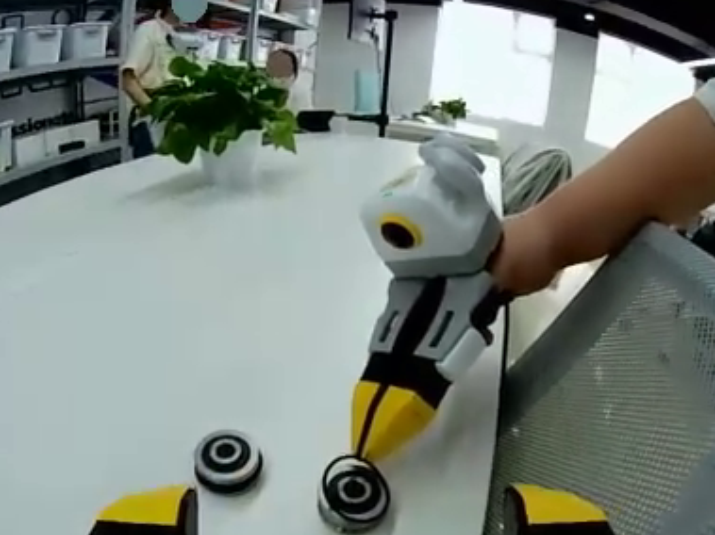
Query: distance camera pixel (597, 326)
Result: Approx. 0.9 feet.
Query: Which has the larger depth value, pixel (325, 2) or pixel (304, 147)?
Result: Pixel (325, 2).
Query: Is pixel (523, 78) at less than 40 feet from the camera?
Result: Yes.
Query: the camera and pixel (234, 16) more than 5 feet apart?
Result: Yes.
Query: Checking: how far is pixel (597, 326) from pixel (234, 16)?
Result: Approx. 13.1 feet.
Query: So how far away from us is pixel (321, 479) in this picture?
Result: Approx. 0.7 feet.
Query: Pixel (629, 27) — depth?
Result: Approx. 12.2 feet.
Query: How far off is pixel (304, 147) from pixel (325, 2)?
Result: Approx. 15.7 feet.
